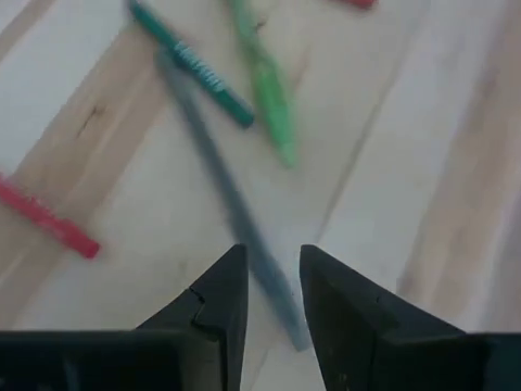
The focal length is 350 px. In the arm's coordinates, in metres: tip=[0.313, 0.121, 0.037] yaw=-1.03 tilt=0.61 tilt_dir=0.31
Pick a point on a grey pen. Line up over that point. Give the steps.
Grey pen: pixel (269, 276)
Where the gripper would land: (247, 267)
Error right in the image ≈ 0.010 m
Error up in the image ≈ -0.005 m
Image right, in the arm's axes = (cos(yaw), sin(yaw)) = (cos(-1.03), sin(-1.03)) = (0.515, -0.857)
Image up, in the arm's axes = (-sin(yaw), cos(yaw)) = (0.857, 0.515)
Move = error right × image right + error up × image up = 0.010 × (0.515, -0.857) + (-0.005) × (0.857, 0.515) = (0.001, -0.011) m
New position = tip + move = (0.313, 0.121) + (0.001, -0.011) = (0.314, 0.110) m
Distance to move = √(0.001² + (-0.011)²) = 0.011 m
Lined up before moving (within 0.02 m)? 0.011 < 0.02, so yes
